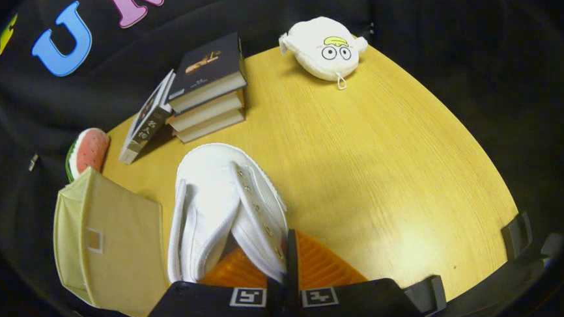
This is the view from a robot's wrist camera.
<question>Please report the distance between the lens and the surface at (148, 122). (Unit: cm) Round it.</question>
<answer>Approximately 39 centimeters.</answer>
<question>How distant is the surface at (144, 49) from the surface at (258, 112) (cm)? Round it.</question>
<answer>Somewhere around 54 centimeters.</answer>
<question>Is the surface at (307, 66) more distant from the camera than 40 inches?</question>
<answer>No.</answer>
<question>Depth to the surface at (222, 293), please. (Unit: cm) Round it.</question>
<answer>The depth is 6 centimeters.</answer>
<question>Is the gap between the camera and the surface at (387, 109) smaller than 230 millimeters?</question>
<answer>No.</answer>
